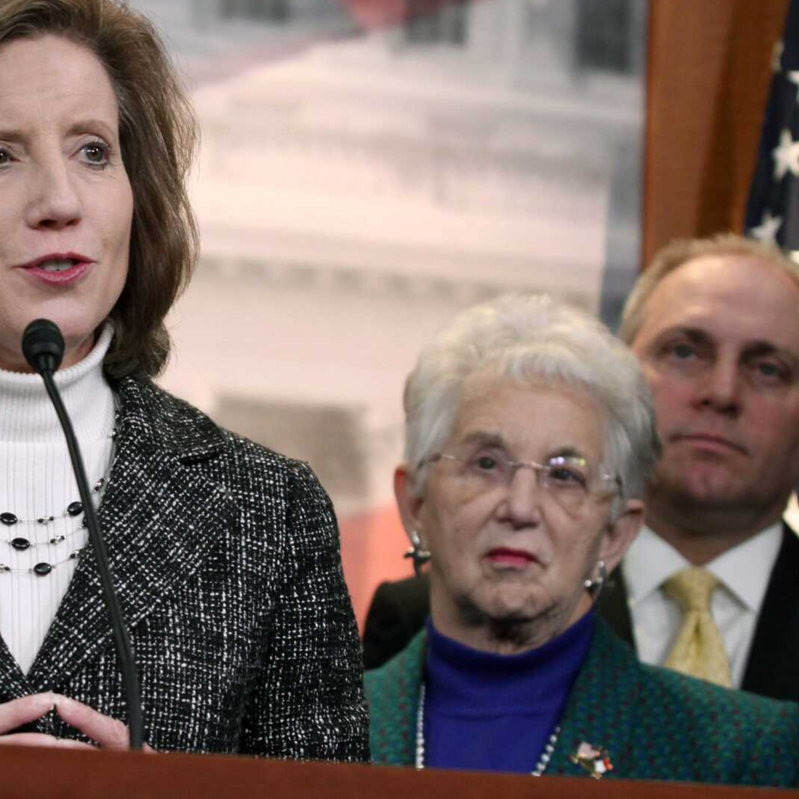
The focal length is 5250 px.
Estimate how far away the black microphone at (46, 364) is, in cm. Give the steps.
Opposite edges: (38, 320), (133, 750)
Real size across the view ≈ 26.2 cm
Size in pixels = sqrt((133 - 38)^2 + (750 - 320)^2) = 440 px
Depth = focal length * real size / size in pixels = 5250 * 26.2 / 440 = 312.6 cm
